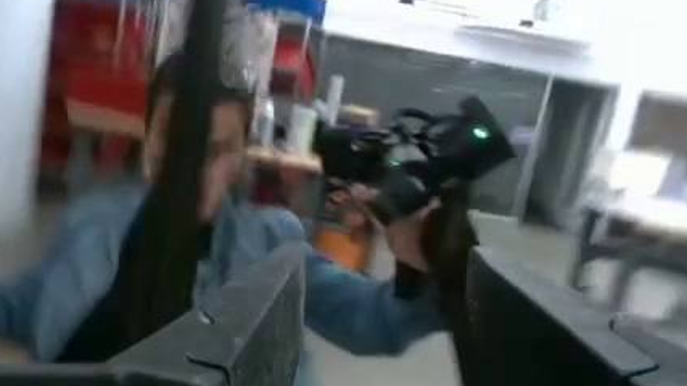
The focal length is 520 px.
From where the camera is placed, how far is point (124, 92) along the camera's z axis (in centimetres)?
234.8

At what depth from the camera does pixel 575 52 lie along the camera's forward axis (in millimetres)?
3424

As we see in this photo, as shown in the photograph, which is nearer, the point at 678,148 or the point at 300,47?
the point at 300,47

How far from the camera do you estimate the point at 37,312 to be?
704 mm

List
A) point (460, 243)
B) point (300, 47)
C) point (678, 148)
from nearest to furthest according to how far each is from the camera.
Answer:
point (460, 243) → point (300, 47) → point (678, 148)

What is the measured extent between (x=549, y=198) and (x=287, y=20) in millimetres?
2366

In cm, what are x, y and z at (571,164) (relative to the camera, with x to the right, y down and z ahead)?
(157.8, -19.9, 362.9)

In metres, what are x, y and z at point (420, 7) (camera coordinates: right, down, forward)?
(0.532, -1.291, 3.560)

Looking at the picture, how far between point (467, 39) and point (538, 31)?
458mm

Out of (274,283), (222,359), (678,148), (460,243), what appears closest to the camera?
(222,359)

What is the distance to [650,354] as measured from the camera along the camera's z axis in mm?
60

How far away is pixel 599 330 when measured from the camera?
6.6 centimetres

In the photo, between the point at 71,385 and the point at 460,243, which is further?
the point at 460,243

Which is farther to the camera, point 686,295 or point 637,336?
point 686,295

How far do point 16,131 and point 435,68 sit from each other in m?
2.685

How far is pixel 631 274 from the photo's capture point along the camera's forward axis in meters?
2.615

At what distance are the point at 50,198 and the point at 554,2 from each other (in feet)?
11.487

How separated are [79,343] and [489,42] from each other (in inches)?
133.41

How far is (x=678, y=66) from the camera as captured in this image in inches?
128.30

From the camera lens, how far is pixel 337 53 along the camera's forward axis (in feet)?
12.150

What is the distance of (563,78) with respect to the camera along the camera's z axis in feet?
11.450

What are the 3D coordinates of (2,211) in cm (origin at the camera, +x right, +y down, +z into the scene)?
(-195.0, 10.5, 290.4)

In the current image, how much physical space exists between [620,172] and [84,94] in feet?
9.624
